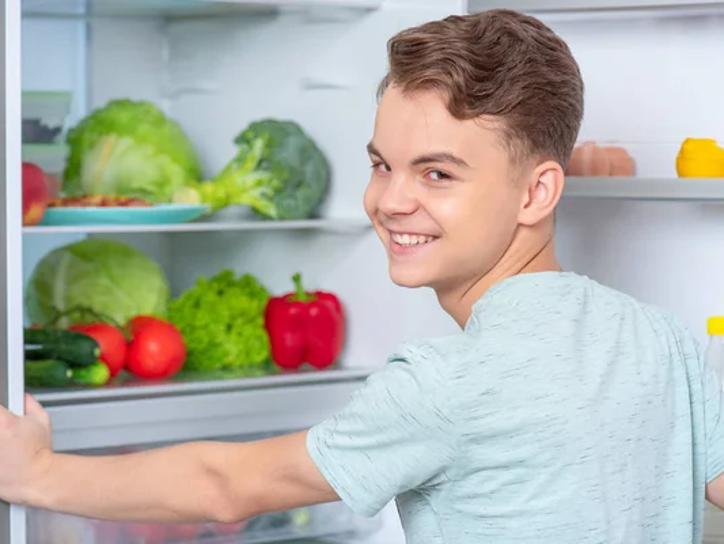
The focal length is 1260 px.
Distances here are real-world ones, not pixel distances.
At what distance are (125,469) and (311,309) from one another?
95 centimetres

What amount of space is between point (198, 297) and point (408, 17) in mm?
662

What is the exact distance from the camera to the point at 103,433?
2054 millimetres

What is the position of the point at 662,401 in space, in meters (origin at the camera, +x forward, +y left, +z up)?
(1.36, -0.32, -0.14)

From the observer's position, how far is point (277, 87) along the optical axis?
2.54 meters

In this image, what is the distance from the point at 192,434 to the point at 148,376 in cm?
15

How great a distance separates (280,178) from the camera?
2.40m

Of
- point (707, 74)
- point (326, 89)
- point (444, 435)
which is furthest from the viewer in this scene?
point (326, 89)

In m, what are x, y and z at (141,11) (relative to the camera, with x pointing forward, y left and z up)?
(2.50, 0.44, 0.52)

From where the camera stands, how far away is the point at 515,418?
124cm

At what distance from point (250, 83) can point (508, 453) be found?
1470 millimetres

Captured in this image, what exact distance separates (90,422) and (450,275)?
862 millimetres

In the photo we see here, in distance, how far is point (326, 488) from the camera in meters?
1.32

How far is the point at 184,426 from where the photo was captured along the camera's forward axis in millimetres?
2137

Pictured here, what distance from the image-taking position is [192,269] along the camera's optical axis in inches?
105

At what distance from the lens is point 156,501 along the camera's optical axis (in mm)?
1441

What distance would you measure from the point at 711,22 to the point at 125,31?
1.20 m

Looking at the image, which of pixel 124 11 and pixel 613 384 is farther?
pixel 124 11

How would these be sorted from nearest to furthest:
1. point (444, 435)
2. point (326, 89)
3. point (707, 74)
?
1. point (444, 435)
2. point (707, 74)
3. point (326, 89)

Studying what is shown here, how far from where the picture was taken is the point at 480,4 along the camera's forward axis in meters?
2.07

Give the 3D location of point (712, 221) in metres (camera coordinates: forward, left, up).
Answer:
(2.12, -0.59, 0.09)

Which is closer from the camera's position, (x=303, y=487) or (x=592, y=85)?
(x=303, y=487)

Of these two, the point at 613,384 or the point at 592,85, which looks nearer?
the point at 613,384
